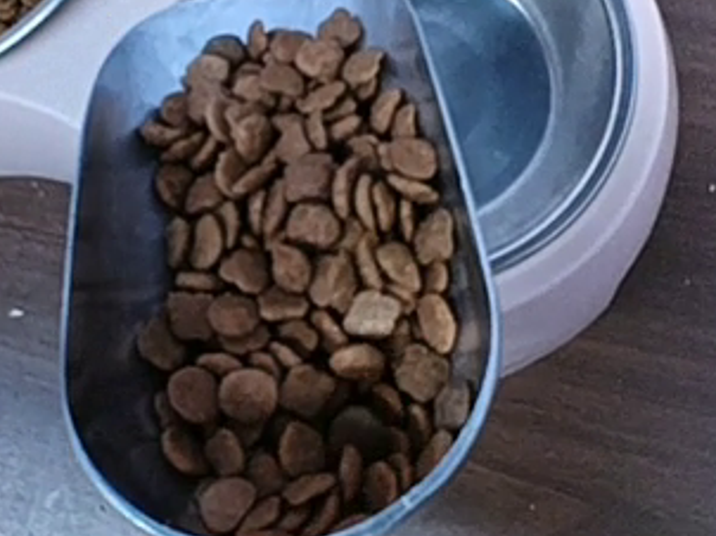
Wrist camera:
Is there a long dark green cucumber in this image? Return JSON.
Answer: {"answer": false}
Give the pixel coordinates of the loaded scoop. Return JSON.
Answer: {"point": [112, 243]}
